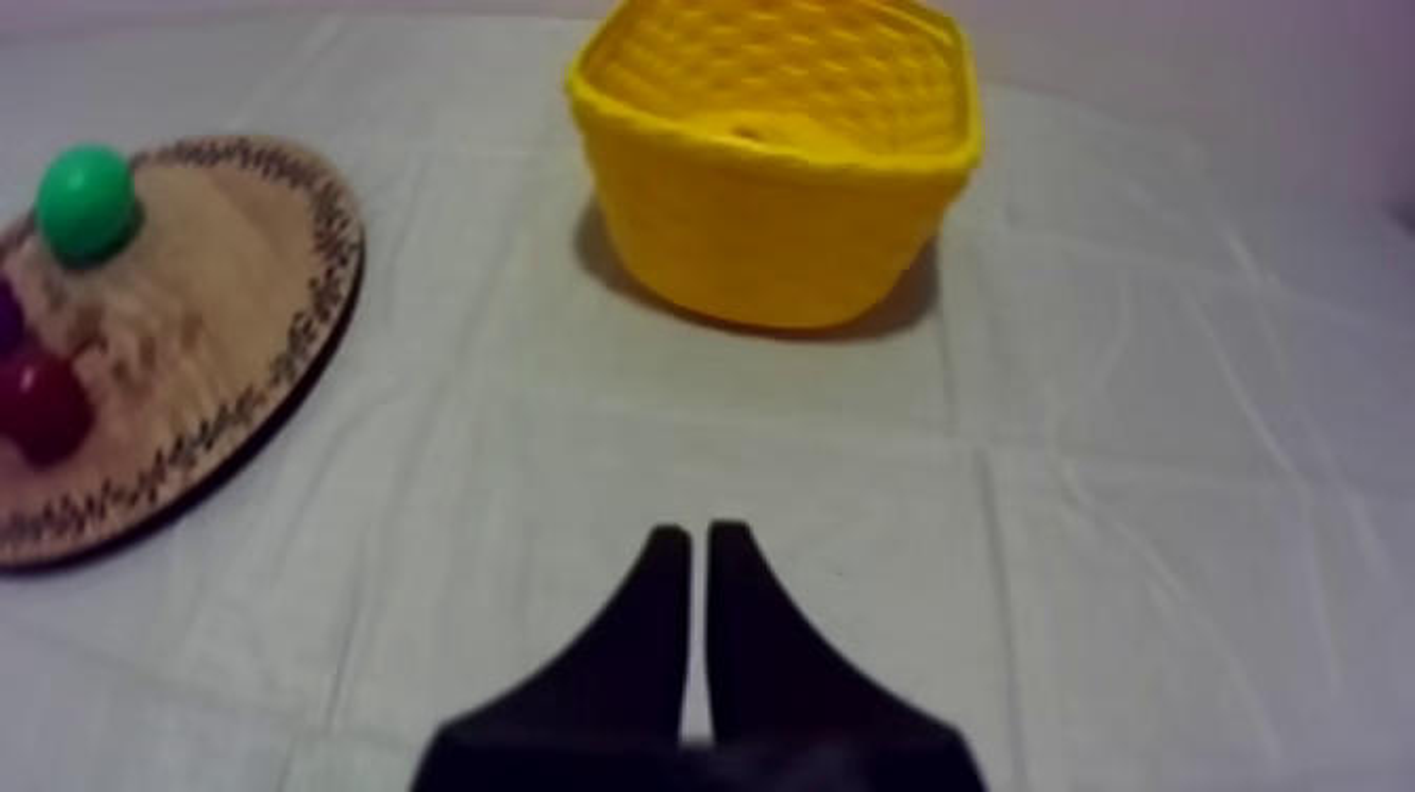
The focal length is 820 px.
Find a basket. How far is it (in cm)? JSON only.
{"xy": [778, 119], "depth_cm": 48.8}
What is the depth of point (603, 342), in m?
0.360
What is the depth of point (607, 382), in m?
0.344
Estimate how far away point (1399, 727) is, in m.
0.260
